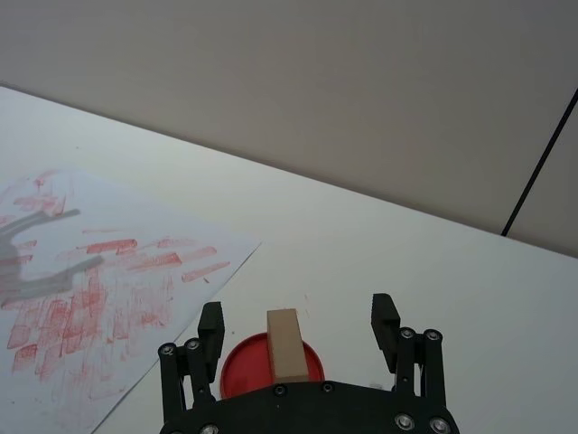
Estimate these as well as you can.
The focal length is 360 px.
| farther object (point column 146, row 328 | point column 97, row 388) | Point column 146, row 328. |
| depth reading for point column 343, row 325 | 10.3 inches. |
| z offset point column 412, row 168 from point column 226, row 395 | 7.5 inches. |
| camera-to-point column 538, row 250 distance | 13.2 inches. |
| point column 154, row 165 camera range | 16.8 inches. |
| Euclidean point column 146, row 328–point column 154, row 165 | 9.3 inches. |
